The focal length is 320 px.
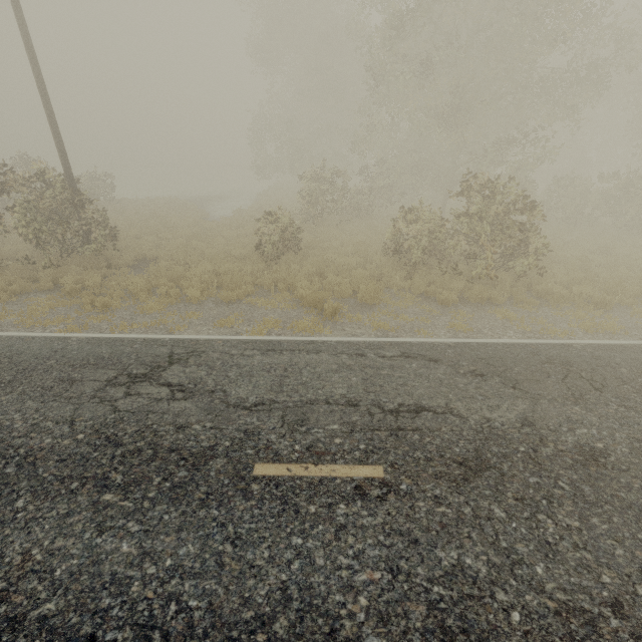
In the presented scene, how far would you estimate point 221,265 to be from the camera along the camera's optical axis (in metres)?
11.5

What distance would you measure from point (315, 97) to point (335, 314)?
24.6 metres

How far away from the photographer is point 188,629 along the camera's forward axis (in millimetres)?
2945

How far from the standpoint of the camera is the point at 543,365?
21.7ft

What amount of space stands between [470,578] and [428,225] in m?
10.5

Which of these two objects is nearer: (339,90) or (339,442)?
(339,442)

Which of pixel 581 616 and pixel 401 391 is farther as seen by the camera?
pixel 401 391

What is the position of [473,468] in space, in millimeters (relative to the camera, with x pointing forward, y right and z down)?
(4398, 2096, 2027)

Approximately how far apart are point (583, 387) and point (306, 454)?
5.30m

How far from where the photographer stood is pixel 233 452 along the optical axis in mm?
4609

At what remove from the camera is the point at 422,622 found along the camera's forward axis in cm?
299

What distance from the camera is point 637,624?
118 inches

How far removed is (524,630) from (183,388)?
5.50 meters

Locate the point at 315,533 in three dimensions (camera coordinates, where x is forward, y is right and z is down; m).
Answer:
(3.67, -0.06, 2.42)

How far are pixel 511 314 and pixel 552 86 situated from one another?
13.2m

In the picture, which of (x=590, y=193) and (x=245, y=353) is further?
(x=590, y=193)

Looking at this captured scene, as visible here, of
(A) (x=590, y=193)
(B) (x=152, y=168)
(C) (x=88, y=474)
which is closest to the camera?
(C) (x=88, y=474)

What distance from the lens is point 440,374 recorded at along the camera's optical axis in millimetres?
6305

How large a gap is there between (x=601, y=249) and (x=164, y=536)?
18230 mm

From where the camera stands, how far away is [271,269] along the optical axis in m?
12.9

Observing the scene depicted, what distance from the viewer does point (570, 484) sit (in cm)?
421

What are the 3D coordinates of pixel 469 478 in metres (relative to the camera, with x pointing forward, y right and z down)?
(4.27, 1.98, 2.10)

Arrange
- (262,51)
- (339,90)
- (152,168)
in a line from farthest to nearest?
(152,168), (262,51), (339,90)
